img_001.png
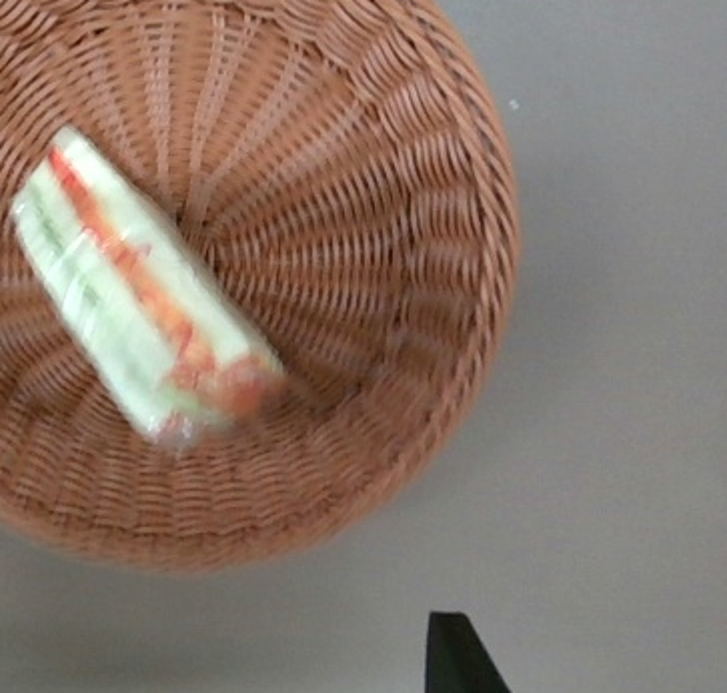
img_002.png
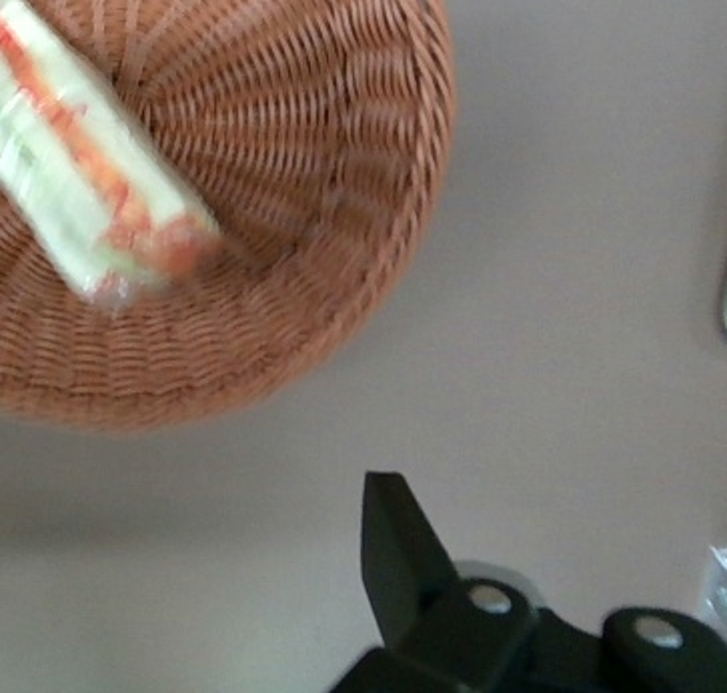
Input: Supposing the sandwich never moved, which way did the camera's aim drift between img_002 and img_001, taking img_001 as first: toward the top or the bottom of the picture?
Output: the bottom
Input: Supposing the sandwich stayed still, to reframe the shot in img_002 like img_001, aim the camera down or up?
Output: up
